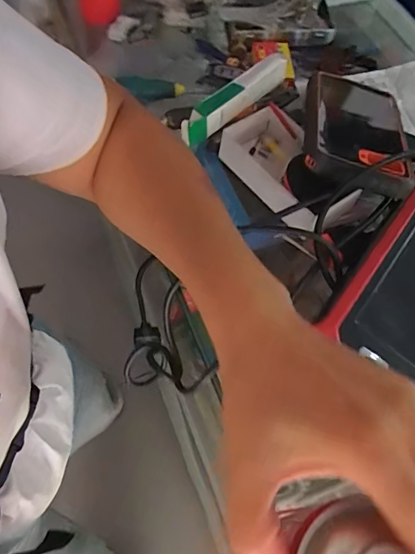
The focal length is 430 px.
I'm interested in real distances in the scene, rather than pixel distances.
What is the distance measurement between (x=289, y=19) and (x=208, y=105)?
26.7cm

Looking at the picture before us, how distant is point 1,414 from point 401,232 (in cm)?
41.5

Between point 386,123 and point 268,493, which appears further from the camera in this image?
point 386,123

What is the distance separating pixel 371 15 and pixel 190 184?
0.72 meters

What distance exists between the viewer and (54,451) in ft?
1.37

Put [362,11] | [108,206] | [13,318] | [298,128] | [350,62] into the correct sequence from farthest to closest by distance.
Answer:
[362,11] → [350,62] → [298,128] → [108,206] → [13,318]

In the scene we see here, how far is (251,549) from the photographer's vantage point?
0.15m

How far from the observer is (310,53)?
0.69 meters

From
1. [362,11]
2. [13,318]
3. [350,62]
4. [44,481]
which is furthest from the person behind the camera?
[362,11]

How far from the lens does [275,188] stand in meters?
0.51

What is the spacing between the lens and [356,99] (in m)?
0.67

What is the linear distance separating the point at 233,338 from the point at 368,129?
0.61 m

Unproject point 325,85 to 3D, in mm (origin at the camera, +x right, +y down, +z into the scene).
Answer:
(177, -288, 676)

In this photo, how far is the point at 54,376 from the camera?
1.390ft

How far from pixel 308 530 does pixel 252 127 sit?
512 mm

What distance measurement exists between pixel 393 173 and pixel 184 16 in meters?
0.42

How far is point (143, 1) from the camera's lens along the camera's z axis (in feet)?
2.30

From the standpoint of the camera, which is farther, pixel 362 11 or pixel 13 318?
pixel 362 11

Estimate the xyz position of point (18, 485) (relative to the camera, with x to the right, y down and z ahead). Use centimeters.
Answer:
(-16.7, 18.4, 36.6)

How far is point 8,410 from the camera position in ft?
0.83

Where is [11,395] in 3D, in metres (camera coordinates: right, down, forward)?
(-0.117, 0.071, 0.249)

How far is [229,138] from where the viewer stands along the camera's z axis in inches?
20.90

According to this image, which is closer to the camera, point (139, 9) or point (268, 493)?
point (268, 493)
